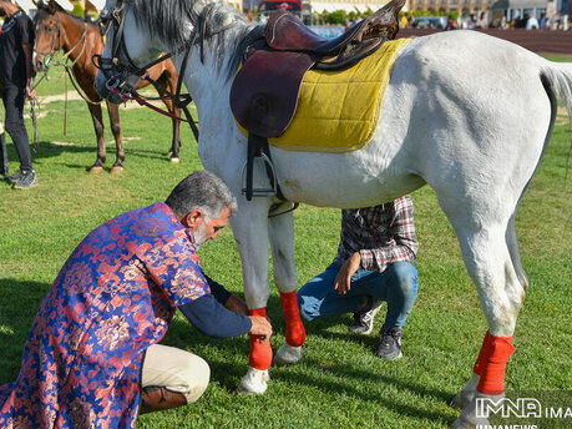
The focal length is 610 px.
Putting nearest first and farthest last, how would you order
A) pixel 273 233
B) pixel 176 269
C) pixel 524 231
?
pixel 176 269 → pixel 273 233 → pixel 524 231

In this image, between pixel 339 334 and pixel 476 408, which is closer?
pixel 476 408

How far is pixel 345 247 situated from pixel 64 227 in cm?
342

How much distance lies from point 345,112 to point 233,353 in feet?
5.91

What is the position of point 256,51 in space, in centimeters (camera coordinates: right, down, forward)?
(-16, -87, 325)

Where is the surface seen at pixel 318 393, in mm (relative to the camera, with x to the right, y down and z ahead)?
(183, 1011, 3439)

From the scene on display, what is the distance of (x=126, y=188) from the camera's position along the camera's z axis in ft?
25.6

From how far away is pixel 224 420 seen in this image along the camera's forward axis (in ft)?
10.3

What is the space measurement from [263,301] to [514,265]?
1383 mm

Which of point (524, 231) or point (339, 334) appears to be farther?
point (524, 231)

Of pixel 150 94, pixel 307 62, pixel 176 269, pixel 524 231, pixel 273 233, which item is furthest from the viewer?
pixel 150 94

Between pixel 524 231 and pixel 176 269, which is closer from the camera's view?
pixel 176 269

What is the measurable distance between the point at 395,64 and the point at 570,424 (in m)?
2.05

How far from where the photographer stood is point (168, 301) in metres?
2.73

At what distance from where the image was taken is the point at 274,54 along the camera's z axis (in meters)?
3.18

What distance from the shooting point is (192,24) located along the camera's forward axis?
3.55 metres

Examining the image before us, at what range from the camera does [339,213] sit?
699cm

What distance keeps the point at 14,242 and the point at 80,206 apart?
52.1 inches

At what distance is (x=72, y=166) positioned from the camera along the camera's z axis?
353 inches

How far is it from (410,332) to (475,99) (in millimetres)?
1954

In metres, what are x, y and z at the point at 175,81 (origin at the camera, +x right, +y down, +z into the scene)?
(-1.81, -2.17, 9.93)

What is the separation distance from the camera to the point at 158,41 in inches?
147

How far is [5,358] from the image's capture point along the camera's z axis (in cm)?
372
